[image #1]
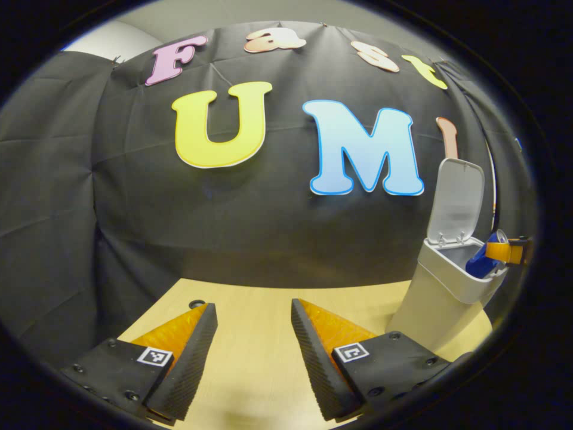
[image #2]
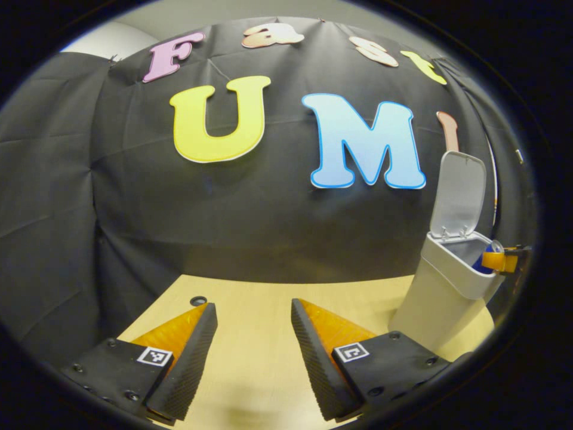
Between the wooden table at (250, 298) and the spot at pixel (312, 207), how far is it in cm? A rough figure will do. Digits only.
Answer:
37
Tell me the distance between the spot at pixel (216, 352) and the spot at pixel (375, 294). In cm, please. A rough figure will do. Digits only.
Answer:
53
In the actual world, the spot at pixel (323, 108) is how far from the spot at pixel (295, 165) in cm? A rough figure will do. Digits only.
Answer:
21
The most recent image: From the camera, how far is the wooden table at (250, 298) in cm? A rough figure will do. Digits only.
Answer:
55
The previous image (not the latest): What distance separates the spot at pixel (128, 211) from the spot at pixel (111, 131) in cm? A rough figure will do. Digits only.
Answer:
43
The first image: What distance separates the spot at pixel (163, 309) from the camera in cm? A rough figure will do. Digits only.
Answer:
43
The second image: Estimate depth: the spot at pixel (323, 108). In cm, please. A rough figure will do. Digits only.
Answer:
46
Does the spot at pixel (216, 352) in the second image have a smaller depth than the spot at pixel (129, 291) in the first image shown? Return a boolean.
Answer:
true
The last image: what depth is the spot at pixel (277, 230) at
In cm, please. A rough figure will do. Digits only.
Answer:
57
